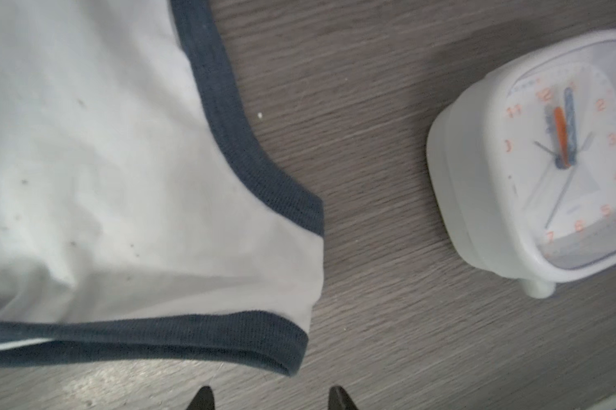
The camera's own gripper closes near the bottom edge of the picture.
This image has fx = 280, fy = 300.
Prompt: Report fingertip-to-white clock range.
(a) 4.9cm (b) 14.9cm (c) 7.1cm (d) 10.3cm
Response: b

